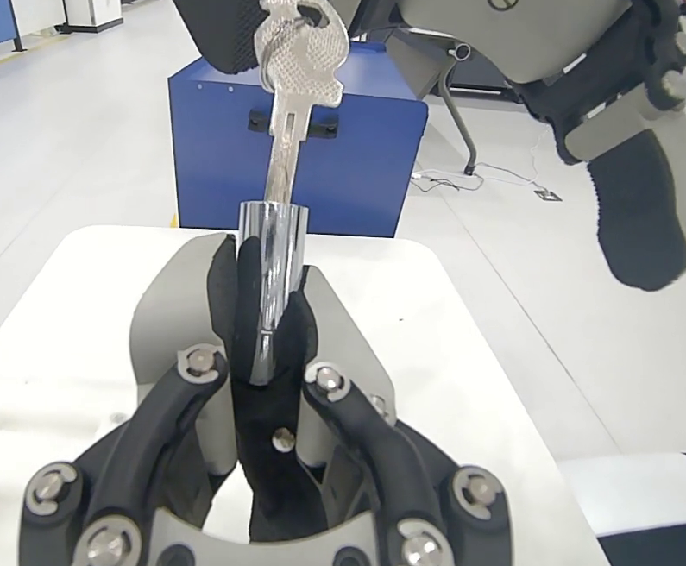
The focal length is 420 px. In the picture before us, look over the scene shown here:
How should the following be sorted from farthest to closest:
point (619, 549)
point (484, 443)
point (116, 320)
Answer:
point (619, 549) → point (116, 320) → point (484, 443)

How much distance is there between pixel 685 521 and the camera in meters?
0.682

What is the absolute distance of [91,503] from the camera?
0.060 m

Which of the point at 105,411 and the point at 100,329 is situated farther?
the point at 100,329

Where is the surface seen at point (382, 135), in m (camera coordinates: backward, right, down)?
(-0.664, 0.062, -0.231)

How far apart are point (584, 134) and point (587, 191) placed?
3008mm

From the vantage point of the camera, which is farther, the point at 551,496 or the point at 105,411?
the point at 551,496

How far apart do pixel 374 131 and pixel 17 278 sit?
1.380m

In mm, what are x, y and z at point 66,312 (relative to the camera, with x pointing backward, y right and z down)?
(-455, -336, 37)

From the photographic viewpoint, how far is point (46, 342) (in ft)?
1.352

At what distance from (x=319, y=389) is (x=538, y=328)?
1682mm

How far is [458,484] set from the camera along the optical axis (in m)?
0.077

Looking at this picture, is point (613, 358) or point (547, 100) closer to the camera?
point (547, 100)

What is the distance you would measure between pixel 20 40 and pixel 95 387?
17.961ft

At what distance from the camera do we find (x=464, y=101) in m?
4.088

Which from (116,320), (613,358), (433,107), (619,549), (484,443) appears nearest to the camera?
(484,443)

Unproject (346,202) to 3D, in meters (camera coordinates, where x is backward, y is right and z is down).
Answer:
(-0.720, 0.005, -0.138)

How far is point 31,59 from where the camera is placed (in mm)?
3602

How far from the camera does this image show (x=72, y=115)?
8.390 ft

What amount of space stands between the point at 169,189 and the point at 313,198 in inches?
59.89

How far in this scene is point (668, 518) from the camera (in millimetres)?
684

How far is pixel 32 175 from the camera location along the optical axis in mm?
1853

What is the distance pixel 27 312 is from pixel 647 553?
95.3 centimetres
